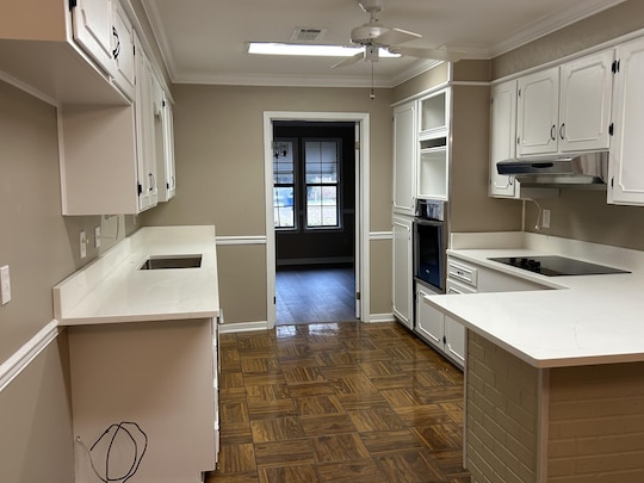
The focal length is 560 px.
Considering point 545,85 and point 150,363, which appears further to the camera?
point 545,85

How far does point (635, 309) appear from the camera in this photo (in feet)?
7.50

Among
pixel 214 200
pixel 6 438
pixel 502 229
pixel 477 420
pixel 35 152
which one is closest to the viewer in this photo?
pixel 6 438

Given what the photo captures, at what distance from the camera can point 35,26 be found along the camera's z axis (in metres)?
1.36

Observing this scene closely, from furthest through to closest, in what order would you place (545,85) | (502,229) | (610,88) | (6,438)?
(502,229), (545,85), (610,88), (6,438)

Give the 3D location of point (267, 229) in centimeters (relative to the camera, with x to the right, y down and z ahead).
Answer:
(-52, -11, 540)

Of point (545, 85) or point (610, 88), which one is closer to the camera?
point (610, 88)

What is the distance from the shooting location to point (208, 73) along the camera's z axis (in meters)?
5.10

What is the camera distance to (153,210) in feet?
16.8

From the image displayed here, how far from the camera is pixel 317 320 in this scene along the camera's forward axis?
19.0 feet

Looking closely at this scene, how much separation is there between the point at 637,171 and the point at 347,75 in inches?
121

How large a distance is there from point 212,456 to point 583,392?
1.65 metres

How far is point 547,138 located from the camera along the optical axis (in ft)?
11.7

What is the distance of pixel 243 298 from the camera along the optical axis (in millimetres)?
5392

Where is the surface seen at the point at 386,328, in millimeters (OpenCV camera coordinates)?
(630, 842, 5424)

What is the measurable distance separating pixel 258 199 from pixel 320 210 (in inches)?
160

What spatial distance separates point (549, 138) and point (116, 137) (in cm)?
259

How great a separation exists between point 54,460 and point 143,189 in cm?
123

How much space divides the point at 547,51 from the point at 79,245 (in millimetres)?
3018

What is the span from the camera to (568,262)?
356 cm

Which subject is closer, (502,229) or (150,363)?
(150,363)

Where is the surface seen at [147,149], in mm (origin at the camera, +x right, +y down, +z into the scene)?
(-891, -469, 2889)

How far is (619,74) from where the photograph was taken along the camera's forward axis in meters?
2.90
